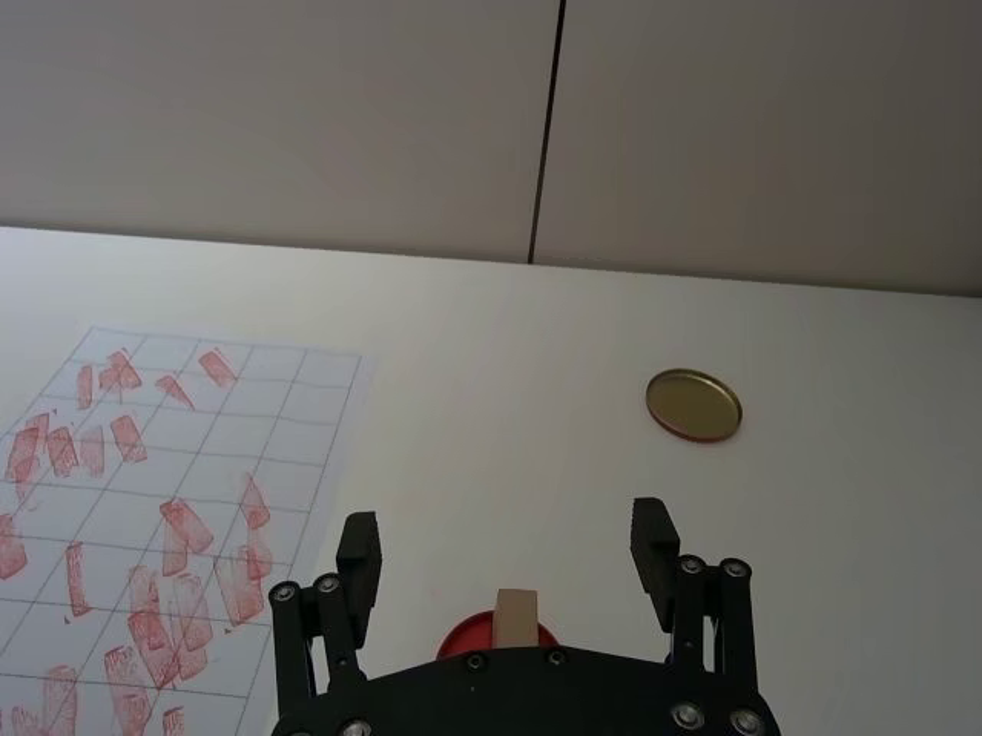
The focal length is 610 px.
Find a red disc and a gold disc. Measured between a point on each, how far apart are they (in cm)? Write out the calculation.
Red disc: at (471, 635), depth ~ 29.5 cm
Gold disc: at (691, 402), depth ~ 42.1 cm
Offset across the image ~ 18.4 cm
Depth offset = 42.1 - 29.5 = 12.6 cm
Total distance = sqrt(offset across the image**2 + depth offset**2) = sqrt(18.4**2 + 12.6**2) = 22.3 cm
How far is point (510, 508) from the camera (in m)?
0.355
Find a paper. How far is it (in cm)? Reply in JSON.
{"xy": [172, 460], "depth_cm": 35.8}
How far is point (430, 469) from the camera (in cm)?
37.0
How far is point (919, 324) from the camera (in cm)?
50.5
